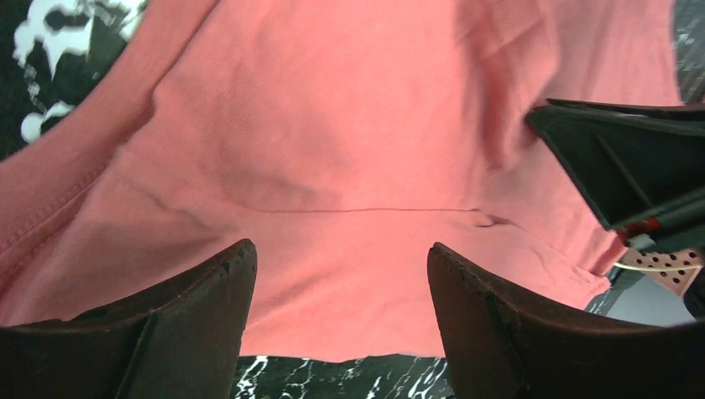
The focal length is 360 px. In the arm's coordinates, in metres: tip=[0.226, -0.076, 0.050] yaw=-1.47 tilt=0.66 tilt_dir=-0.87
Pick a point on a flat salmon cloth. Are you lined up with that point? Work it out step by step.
Flat salmon cloth: at (332, 150)
Spot straight below the gripper: (299, 206)
Gap right in the picture: about 0.019 m
Gap up in the picture: about 0.026 m
Picture right, in the arm's axes = (cos(yaw), sin(yaw)) = (cos(-1.47), sin(-1.47)) = (0.101, -0.995)
Picture up, in the arm's axes = (-sin(yaw), cos(yaw)) = (0.995, 0.101)
Move = gap right * picture right + gap up * picture up = 0.019 * (0.101, -0.995) + 0.026 * (0.995, 0.101) = (0.028, -0.016) m
Target = tip + move = (0.226, -0.076) + (0.028, -0.016) = (0.254, -0.092) m
Length of the move = sqrt(0.028^2 + (-0.016)^2) = 0.032 m
Lined up (within 0.02 m)? 0.032 >= 0.02, so no
